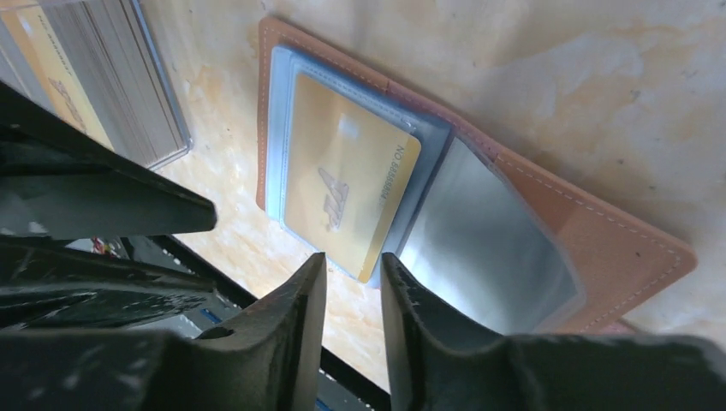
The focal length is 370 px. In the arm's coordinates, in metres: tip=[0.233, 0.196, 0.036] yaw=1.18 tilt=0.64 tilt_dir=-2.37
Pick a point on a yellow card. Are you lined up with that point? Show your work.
Yellow card: pixel (351, 157)
Going straight down, the gripper lands at: (371, 241)
Gap right in the picture ≈ -0.010 m
Gap up in the picture ≈ 0.036 m
Picture right, in the arm's axes = (cos(yaw), sin(yaw)) = (cos(1.18), sin(1.18)) = (0.381, 0.925)
Picture up, in the arm's axes = (-sin(yaw), cos(yaw)) = (-0.925, 0.381)
Move = gap right × picture right + gap up × picture up = -0.010 × (0.381, 0.925) + 0.036 × (-0.925, 0.381) = (-0.037, 0.004) m
Goal = tip + move = (0.233, 0.196) + (-0.037, 0.004) = (0.196, 0.200) m
Length of the move = √((-0.037)² + 0.004²) = 0.037 m
Lined up (within 0.02 m)? 0.037 ≥ 0.02, so no
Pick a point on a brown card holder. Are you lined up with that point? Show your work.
Brown card holder: pixel (631, 260)
Going straight down, the gripper lands at: (371, 241)
Gap right in the picture ≈ 0.086 m
Gap up in the picture ≈ 0.027 m, ignoring height (the point only appears below the landing spot because of the viewpoint)
Picture right, in the arm's axes = (cos(yaw), sin(yaw)) = (cos(1.18), sin(1.18)) = (0.381, 0.925)
Picture up, in the arm's axes = (-sin(yaw), cos(yaw)) = (-0.925, 0.381)
Move = gap right × picture right + gap up × picture up = 0.086 × (0.381, 0.925) + 0.027 × (-0.925, 0.381) = (0.008, 0.090) m
Goal = tip + move = (0.233, 0.196) + (0.008, 0.090) = (0.241, 0.286) m
Length of the move = √(0.008² + 0.090²) = 0.090 m
Lined up (within 0.02 m)? 0.090 ≥ 0.02, so no
